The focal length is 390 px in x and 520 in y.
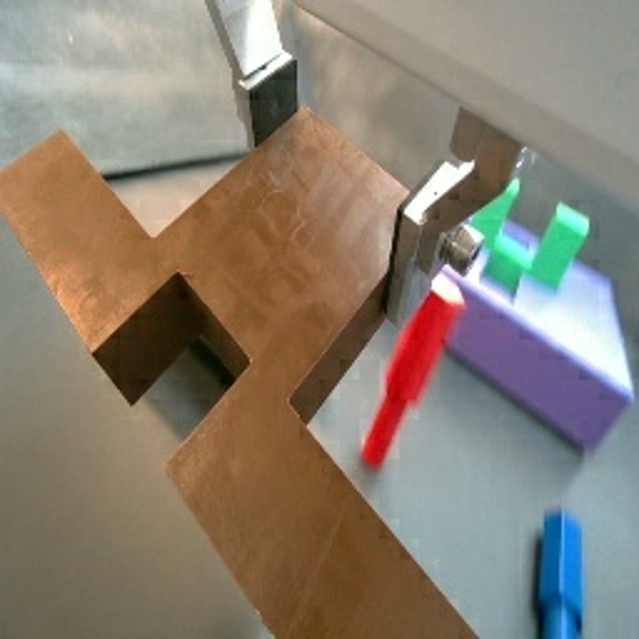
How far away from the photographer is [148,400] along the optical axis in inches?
9.04

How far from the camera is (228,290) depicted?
0.400ft

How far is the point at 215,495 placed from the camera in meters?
0.097

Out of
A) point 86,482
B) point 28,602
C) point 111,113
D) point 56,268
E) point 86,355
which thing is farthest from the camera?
point 111,113

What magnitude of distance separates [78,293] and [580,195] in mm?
628

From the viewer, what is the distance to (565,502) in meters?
0.281

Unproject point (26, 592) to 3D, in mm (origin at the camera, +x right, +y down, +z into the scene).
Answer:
(-113, 81, 153)

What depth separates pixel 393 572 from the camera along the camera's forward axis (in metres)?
0.090

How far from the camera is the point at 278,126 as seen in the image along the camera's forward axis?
15.4 cm

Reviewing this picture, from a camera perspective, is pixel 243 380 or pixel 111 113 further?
pixel 111 113

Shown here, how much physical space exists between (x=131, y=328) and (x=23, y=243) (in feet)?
0.150

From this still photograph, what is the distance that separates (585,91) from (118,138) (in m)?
0.423

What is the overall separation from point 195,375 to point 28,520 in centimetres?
10.5

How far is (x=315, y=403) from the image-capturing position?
0.414 ft

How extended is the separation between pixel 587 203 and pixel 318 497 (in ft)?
1.981

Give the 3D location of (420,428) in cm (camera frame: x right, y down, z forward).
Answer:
(8.0, 6.1, 28.7)

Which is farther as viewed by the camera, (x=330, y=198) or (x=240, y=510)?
(x=330, y=198)

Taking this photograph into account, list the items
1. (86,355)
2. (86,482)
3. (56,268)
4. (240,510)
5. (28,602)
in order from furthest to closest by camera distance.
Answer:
1. (86,355)
2. (86,482)
3. (28,602)
4. (56,268)
5. (240,510)

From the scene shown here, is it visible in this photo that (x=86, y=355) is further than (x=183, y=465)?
Yes

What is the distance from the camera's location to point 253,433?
0.103 metres

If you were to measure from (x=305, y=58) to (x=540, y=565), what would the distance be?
0.669 m

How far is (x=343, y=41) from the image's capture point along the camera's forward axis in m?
0.661

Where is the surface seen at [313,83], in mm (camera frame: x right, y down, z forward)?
(1, -316, 695)
